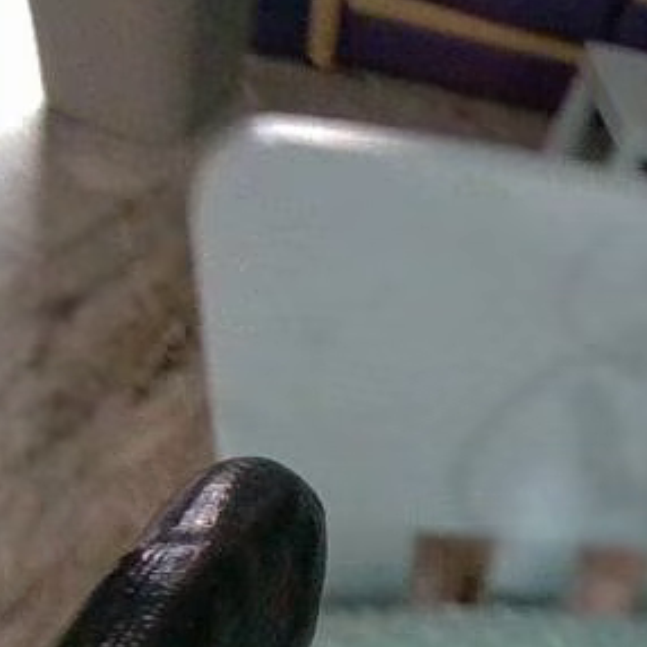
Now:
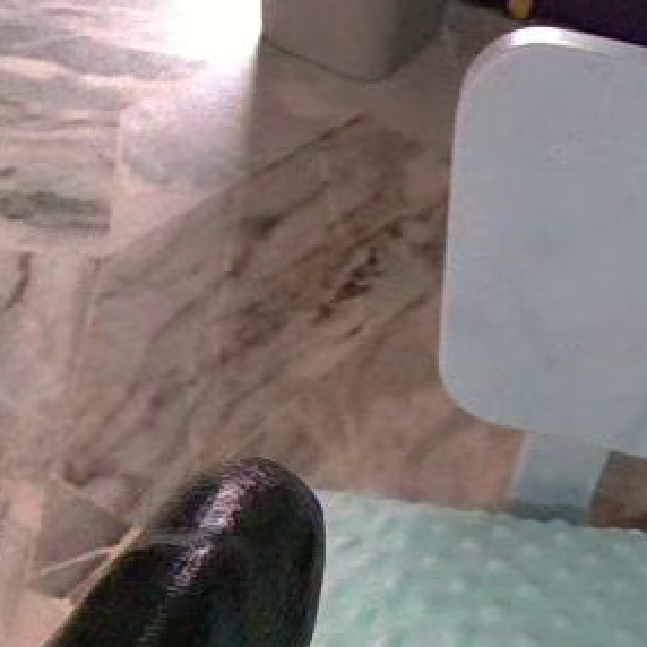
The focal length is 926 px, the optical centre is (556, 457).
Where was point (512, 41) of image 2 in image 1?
[246, 138]
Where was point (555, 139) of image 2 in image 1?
[304, 232]
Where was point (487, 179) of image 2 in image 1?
[240, 278]
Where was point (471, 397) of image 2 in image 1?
hidden
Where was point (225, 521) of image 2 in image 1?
on the gripper
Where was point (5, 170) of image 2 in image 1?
out of view
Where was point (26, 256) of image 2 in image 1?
out of view
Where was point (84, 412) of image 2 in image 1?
out of view
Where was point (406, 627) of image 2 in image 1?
out of view
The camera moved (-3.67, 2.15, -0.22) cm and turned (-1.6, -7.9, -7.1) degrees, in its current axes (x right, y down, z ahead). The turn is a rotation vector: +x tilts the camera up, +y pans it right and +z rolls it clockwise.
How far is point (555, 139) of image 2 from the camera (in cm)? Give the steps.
Same point in image 1: (304, 232)
Lens distortion: small
Without the rotation = (304, 232) rotated by (1.6, 7.9, 7.1) degrees = (466, 189)
Parallax in x = 466 - 555 = -89 px
Pixels from centre = 466 - 556 = -90 px
Depth = (focal length × move right - pixels from centre × move ahead) / parallax = (926 × (-3.67) - (-90) × (-0.22)) / (-89) = (-3398.42 - 19.8) / (-89) = -3418.22 / (-89) = 38.4 cm
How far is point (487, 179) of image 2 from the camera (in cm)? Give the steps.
Same point in image 1: (240, 278)
Lens distortion: small
Without the rotation = (240, 278) rotated by (1.6, 7.9, 7.1) degrees = (400, 229)
Parallax in x = 400 - 487 = -87 px
Pixels from centre = 400 - 556 = -156 px
Depth = (focal length × move right - pixels from centre × move ahead) / parallax = (926 × (-3.67) - (-156) × (-0.22)) / (-87) = (-3398.42 - 34.32) / (-87) = -3432.74 / (-87) = 39.5 cm
